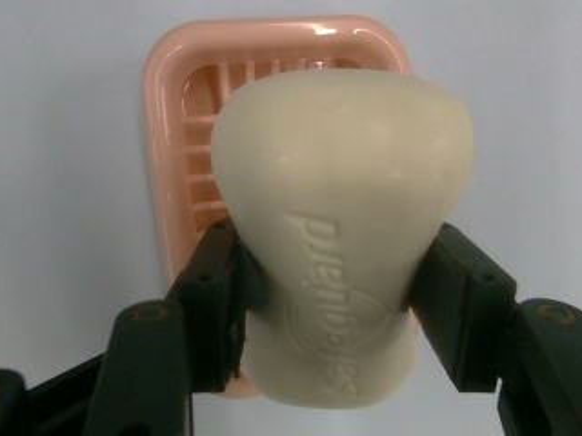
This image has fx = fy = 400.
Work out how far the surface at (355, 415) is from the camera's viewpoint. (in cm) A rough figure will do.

19 centimetres

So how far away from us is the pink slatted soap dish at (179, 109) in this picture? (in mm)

122 millimetres

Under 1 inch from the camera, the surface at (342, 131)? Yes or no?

no

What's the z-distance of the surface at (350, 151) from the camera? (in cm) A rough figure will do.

7 centimetres

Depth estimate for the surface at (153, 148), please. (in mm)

119 millimetres

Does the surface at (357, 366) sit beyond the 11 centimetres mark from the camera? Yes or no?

no

